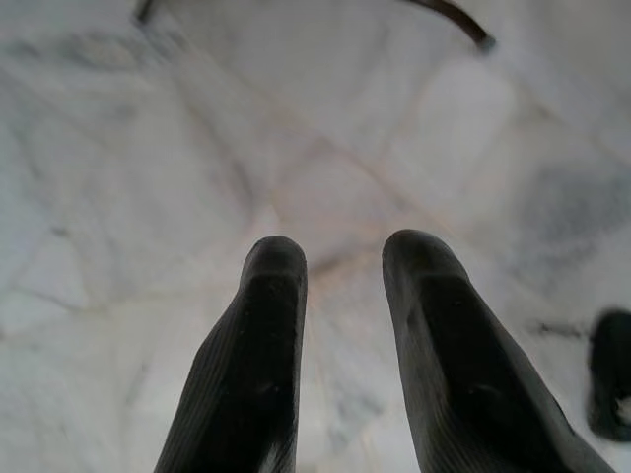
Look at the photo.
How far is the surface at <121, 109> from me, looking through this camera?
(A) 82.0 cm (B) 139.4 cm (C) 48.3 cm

A

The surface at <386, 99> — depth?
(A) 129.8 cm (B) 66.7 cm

B

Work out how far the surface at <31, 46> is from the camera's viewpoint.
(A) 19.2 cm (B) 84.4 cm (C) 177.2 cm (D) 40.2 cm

B

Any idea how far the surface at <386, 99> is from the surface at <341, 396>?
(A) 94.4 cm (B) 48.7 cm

B

